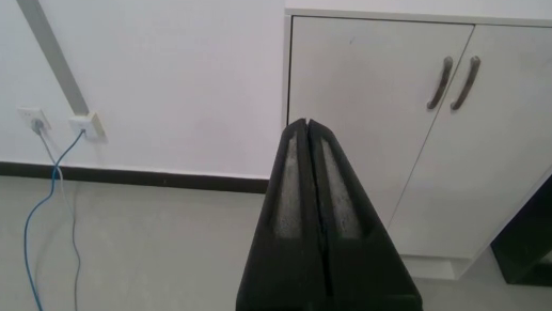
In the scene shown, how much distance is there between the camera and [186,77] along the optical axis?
0.965 meters

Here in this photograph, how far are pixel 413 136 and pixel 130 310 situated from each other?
92.8cm

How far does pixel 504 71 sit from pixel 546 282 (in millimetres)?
930

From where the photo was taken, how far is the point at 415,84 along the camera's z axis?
0.580 meters

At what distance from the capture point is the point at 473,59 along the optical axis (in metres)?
0.536

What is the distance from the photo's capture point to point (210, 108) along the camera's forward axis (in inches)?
41.02

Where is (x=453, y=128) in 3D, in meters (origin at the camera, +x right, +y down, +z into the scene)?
(0.327, -0.050, 0.643)

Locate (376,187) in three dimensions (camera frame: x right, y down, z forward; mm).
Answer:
(225, 71, 790)

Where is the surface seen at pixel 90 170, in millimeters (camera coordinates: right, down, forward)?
(-676, 54, 1286)

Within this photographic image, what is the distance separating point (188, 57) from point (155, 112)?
23.9cm

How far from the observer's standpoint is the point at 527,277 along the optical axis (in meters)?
1.105

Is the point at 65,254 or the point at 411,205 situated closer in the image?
the point at 411,205

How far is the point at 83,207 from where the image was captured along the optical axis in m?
1.261

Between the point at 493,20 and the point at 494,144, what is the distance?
0.871 feet

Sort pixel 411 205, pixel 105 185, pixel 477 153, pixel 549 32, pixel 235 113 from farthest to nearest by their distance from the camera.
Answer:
1. pixel 105 185
2. pixel 235 113
3. pixel 411 205
4. pixel 477 153
5. pixel 549 32

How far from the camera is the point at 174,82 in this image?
3.216 ft

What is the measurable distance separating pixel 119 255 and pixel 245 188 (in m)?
0.468

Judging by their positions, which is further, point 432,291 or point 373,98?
point 432,291

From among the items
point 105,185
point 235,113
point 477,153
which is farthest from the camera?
point 105,185

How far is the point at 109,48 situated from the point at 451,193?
2.999 feet

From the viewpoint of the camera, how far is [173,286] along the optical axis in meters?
1.093

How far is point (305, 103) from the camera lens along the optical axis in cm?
61.5
